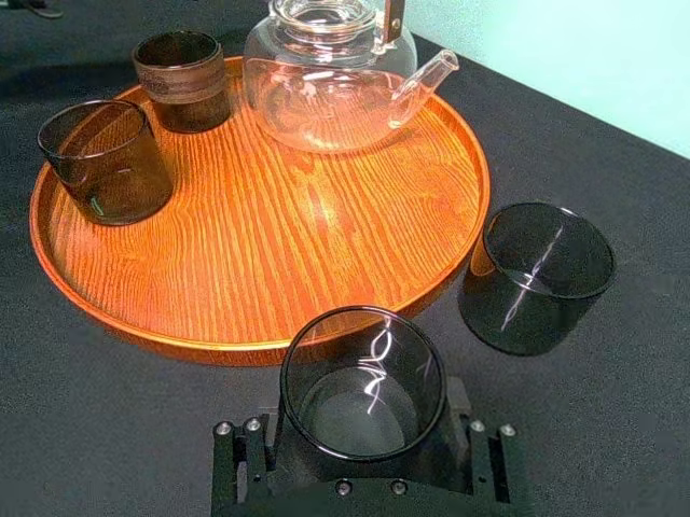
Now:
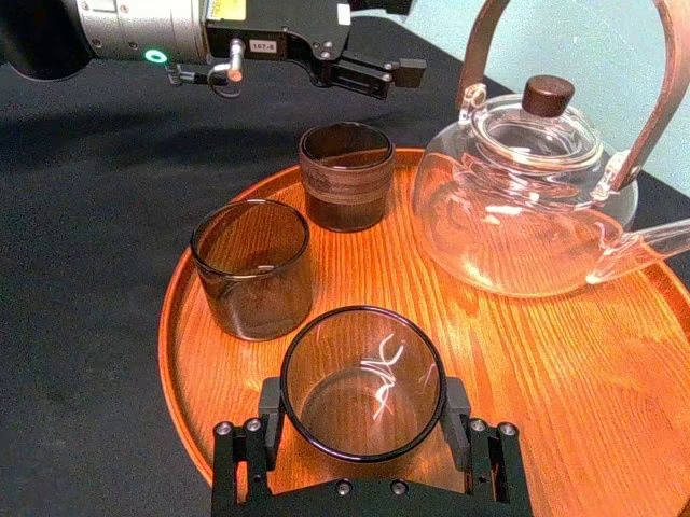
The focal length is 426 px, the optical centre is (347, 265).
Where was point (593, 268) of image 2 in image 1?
[390, 113]
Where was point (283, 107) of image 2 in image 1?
[121, 38]
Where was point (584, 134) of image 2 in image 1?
[365, 3]
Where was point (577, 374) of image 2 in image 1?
[391, 196]
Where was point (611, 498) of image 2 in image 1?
[413, 264]
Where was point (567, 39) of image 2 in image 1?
out of view
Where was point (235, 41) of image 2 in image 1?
out of view
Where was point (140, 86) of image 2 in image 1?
out of view
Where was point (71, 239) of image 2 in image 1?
out of view
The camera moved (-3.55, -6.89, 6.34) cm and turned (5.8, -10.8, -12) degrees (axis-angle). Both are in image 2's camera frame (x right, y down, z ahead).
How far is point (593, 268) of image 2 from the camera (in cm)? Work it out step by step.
In image 1: (390, 113)
Lens distortion: small
Corrected for the turn = (390, 113) rotated by (-5.8, 10.8, 12) degrees = (498, 175)
Parallax in x = 498 - 593 = -95 px
Pixels from centre = 498 - 347 = 151 px
Depth = (focal length * move right - pixels from centre * move ahead) / parallax = (426 * (-3.55) - 151 * 6.34) / (-95) = (-1512.3 - 957.34) / (-95) = -2469.64 / (-95) = 26.0 cm
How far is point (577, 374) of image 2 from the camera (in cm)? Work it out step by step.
In image 1: (391, 196)
Lens distortion: small
Corrected for the turn = (391, 196) rotated by (-5.8, 10.8, 12) degrees = (483, 257)
Parallax in y = 257 - 374 = -117 px
Pixels from centre = 257 - 265 = -8 px
Depth = (focal length * move down - pixels from centre * move ahead) / parallax = (426 * (-6.89) - (-8) * 6.34) / (-117) = (-2935.14 - (-50.72)) / (-117) = -2884.42 / (-117) = 24.7 cm
